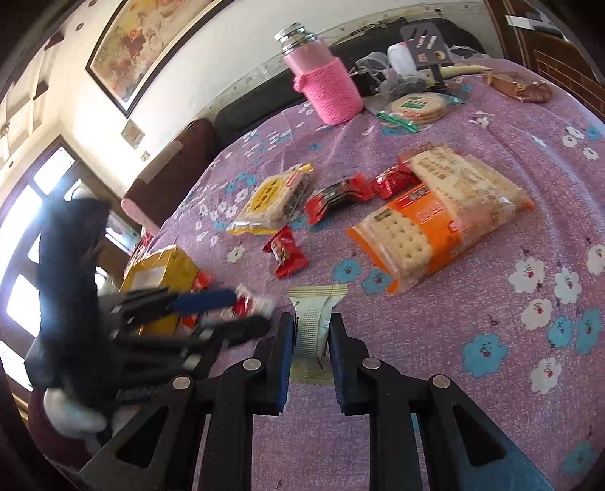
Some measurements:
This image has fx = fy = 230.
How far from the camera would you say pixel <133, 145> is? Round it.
182 cm, roughly.

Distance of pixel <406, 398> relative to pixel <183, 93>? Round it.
Close to 224 cm.

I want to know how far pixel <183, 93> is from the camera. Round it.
Somewhere near 137 cm.

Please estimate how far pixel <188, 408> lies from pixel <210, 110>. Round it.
roughly 210 cm

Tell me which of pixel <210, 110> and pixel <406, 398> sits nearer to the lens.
Should be pixel <406, 398>.

